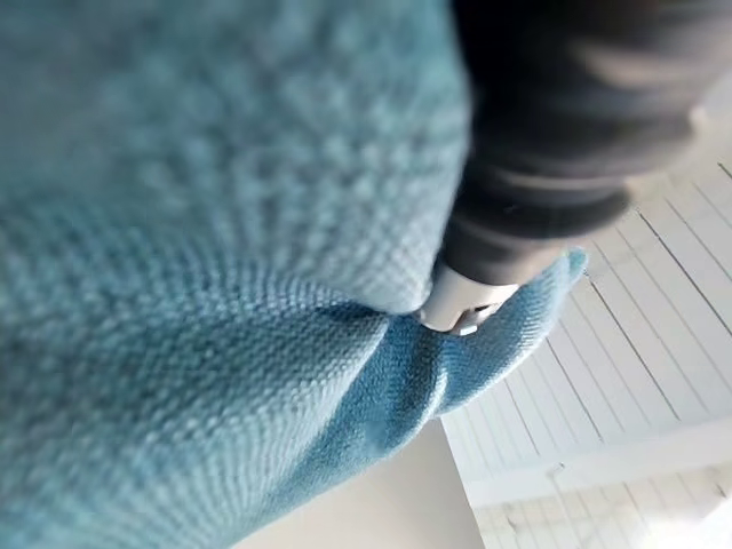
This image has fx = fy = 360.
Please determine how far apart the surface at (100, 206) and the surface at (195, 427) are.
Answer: The distance is about 40 millimetres.
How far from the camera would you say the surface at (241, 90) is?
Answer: Close to 41 millimetres.
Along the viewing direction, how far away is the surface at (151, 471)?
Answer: 63 millimetres or so.
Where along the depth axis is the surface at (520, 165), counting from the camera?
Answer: Depth: 58 millimetres.
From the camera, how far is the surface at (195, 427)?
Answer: 65 millimetres or so.
